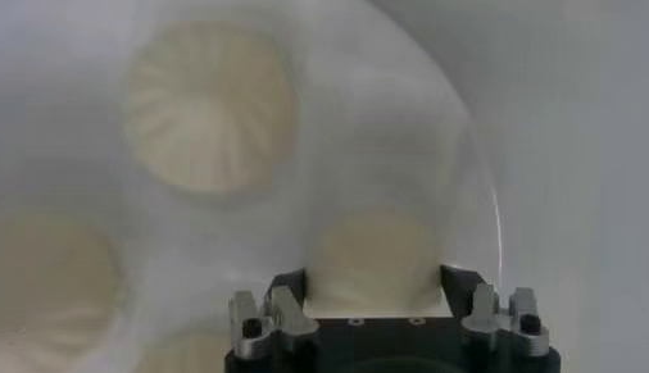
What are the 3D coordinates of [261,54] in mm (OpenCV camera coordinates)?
(-31, -65, 211)

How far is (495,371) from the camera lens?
13.4cm

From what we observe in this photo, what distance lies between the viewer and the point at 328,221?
243 millimetres

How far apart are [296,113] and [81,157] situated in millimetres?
103

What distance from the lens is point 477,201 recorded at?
0.761ft

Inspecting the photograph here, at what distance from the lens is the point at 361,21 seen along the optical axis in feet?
0.697

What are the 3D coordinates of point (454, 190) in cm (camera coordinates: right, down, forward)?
(7.3, 0.2, 23.2)

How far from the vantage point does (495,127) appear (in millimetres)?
258

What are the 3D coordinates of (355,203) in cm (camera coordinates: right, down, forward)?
(1.8, 0.9, 23.4)

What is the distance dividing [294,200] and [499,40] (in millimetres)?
162

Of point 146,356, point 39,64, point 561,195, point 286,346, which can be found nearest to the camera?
point 286,346

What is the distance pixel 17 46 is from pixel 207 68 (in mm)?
77

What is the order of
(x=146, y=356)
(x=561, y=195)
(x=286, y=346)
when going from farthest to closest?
(x=561, y=195) → (x=146, y=356) → (x=286, y=346)

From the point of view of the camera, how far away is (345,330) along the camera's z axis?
0.157m

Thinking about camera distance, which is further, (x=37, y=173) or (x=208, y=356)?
(x=208, y=356)

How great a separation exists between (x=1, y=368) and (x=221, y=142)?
0.139 meters

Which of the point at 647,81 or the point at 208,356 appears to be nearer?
the point at 208,356

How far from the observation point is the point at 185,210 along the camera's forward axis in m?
0.218

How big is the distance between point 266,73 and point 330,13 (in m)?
0.044

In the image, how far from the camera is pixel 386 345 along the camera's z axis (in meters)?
0.148

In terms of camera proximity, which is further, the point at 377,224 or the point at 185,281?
the point at 377,224

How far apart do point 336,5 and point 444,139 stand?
3.52 inches

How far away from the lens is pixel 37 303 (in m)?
0.201
